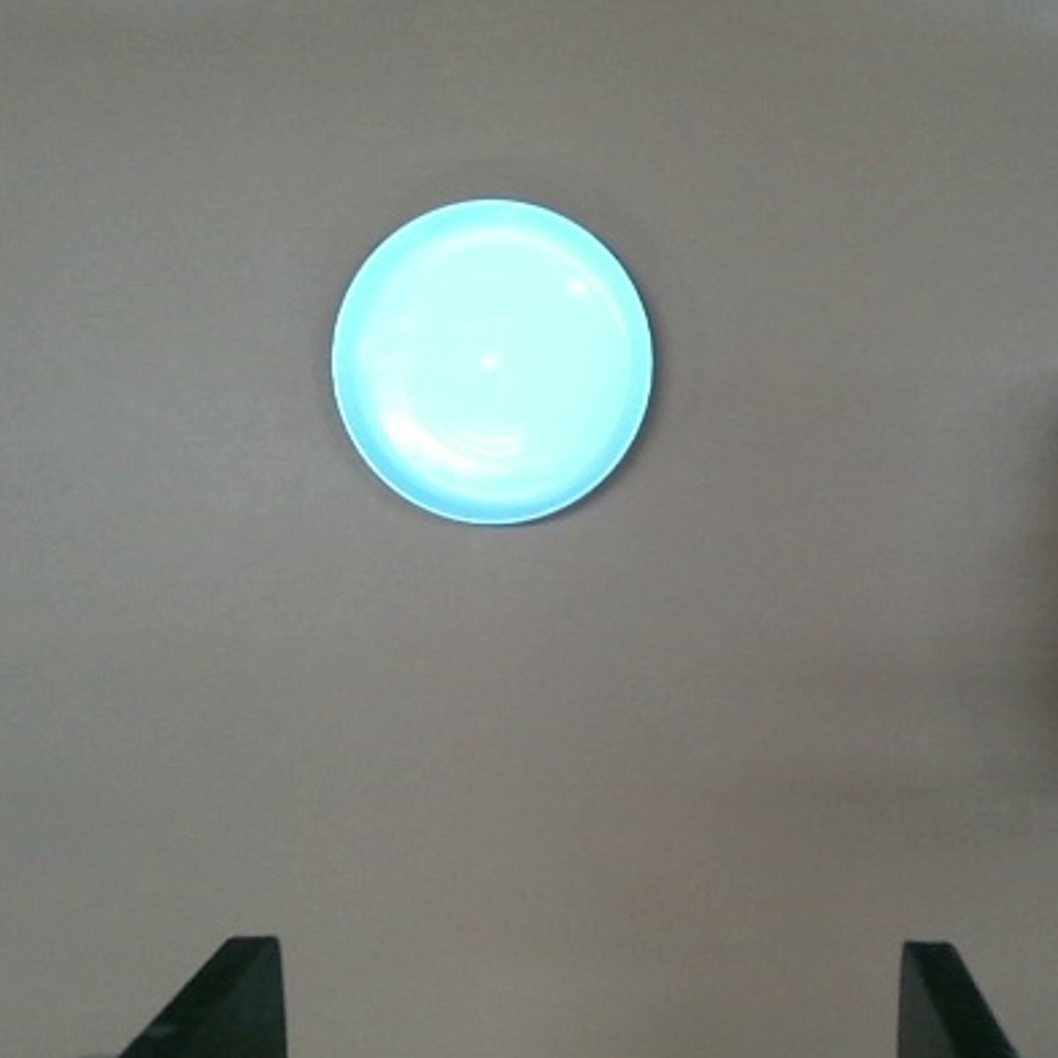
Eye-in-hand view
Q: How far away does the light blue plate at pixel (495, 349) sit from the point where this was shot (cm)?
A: 61.7 centimeters
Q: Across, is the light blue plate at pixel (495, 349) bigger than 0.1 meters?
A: yes
